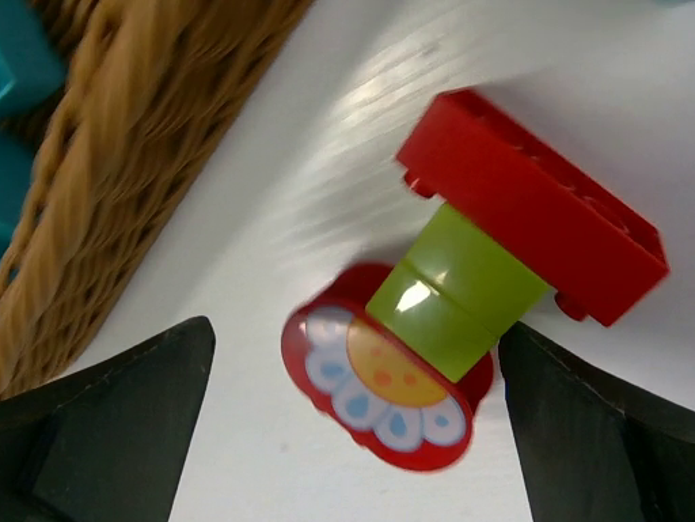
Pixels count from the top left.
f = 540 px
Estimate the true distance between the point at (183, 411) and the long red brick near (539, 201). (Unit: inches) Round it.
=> Around 4 inches.
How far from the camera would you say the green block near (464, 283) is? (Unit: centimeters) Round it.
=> Close to 13 centimeters.
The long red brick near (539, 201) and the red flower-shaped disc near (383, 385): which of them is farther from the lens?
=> The red flower-shaped disc is further away.
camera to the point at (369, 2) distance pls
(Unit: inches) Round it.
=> Somewhere near 6 inches.
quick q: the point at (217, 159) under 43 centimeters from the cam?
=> Yes
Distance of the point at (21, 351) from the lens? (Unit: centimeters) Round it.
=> I'd say 18 centimeters.
